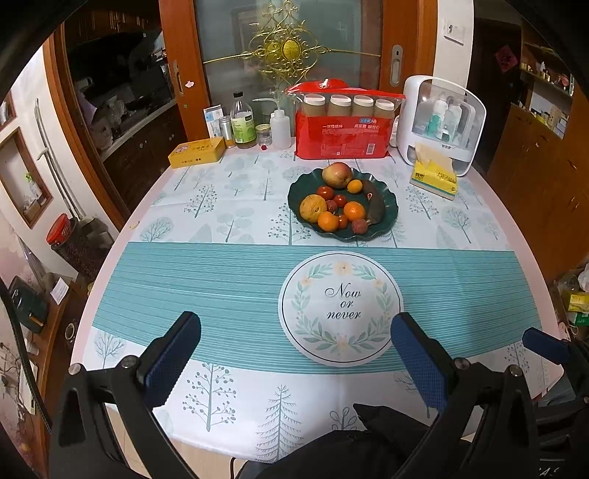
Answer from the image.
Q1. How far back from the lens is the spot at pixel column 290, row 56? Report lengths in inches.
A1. 21.1in

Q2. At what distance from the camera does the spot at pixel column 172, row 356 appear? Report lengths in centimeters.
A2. 7.6cm

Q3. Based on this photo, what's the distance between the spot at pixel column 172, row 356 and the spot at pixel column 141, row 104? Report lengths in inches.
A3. 88.1in

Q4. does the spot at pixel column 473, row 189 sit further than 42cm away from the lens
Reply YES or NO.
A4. YES

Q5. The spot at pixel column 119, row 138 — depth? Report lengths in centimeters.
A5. 105.0cm

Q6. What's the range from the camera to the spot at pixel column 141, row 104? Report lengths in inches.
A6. 53.2in

